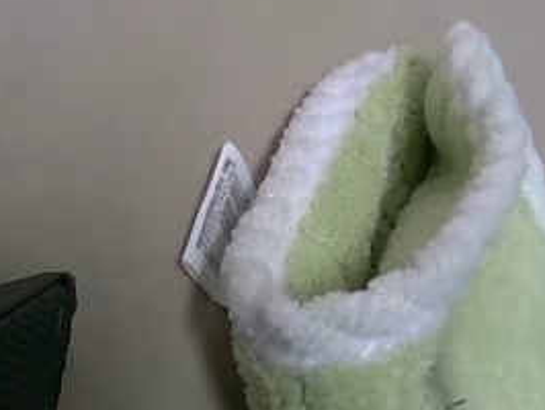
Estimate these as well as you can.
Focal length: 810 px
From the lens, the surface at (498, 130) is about 13 centimeters away.
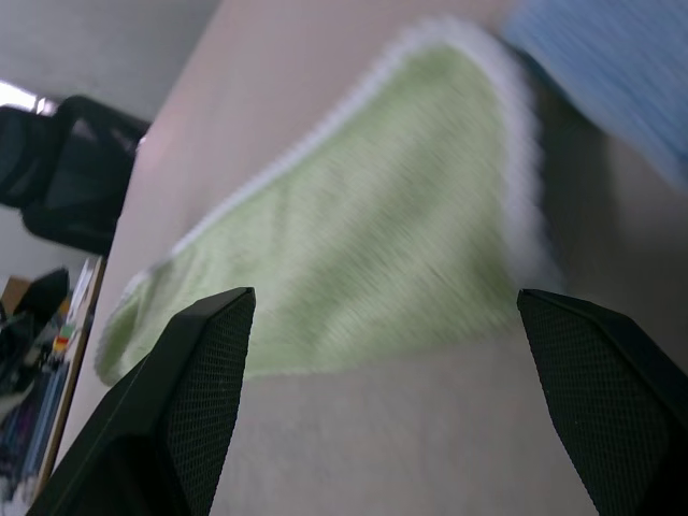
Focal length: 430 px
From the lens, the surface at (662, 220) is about 9 centimeters away.
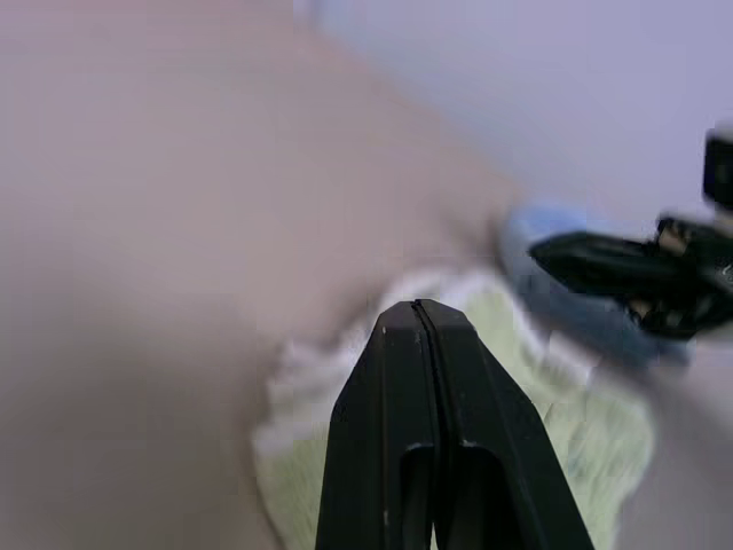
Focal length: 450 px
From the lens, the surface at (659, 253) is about 23 centimeters away.
